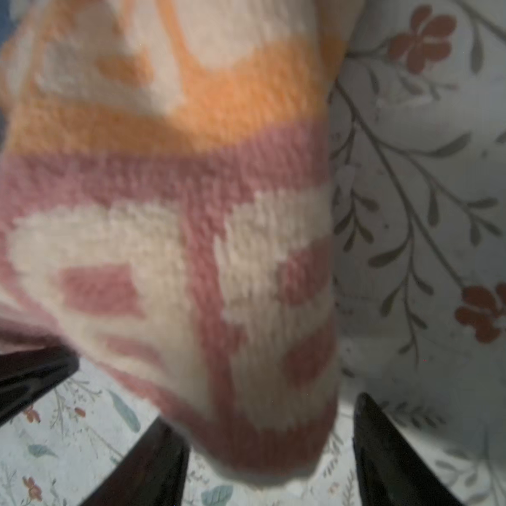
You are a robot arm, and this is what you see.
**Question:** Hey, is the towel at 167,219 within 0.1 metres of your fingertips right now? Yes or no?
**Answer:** Yes

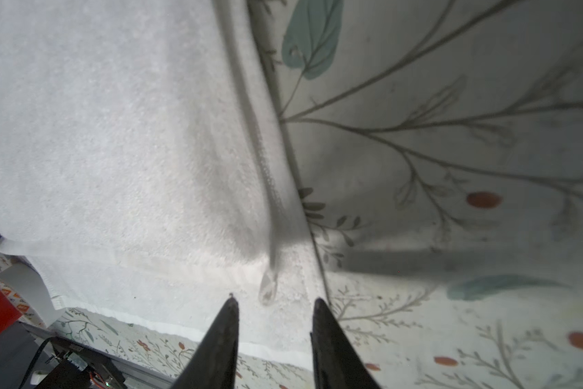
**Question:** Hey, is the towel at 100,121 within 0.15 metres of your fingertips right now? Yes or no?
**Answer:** Yes

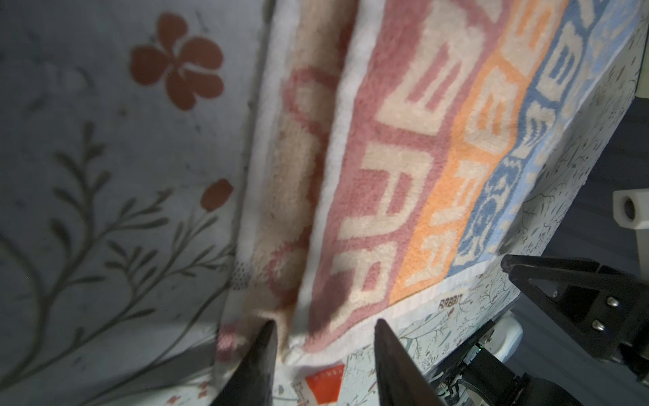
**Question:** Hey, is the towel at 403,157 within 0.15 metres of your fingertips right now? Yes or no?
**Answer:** Yes

